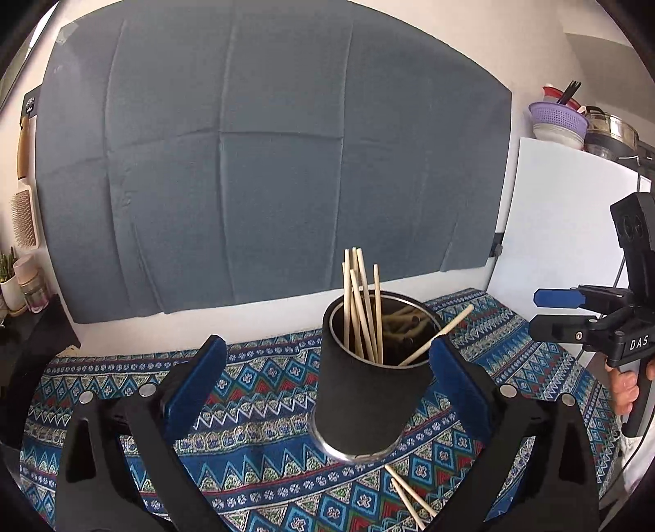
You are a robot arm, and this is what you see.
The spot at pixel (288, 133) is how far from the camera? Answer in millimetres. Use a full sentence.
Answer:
Looking through the camera, the spot at pixel (288, 133) is about 361 millimeters away.
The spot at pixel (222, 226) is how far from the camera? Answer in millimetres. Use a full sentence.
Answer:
Looking through the camera, the spot at pixel (222, 226) is about 385 millimeters away.
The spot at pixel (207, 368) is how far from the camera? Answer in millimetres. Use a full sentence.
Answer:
Looking through the camera, the spot at pixel (207, 368) is about 89 millimeters away.
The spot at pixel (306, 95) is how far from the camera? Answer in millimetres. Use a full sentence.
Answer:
Looking through the camera, the spot at pixel (306, 95) is about 342 millimeters away.
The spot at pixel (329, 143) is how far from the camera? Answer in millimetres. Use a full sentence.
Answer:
Looking through the camera, the spot at pixel (329, 143) is about 394 millimeters away.
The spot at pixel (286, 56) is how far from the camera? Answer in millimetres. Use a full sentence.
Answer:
Looking through the camera, the spot at pixel (286, 56) is about 298 millimeters away.
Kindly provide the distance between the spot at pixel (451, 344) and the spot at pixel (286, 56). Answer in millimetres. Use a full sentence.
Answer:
The real-world distance between the spot at pixel (451, 344) and the spot at pixel (286, 56) is approximately 439 millimeters.
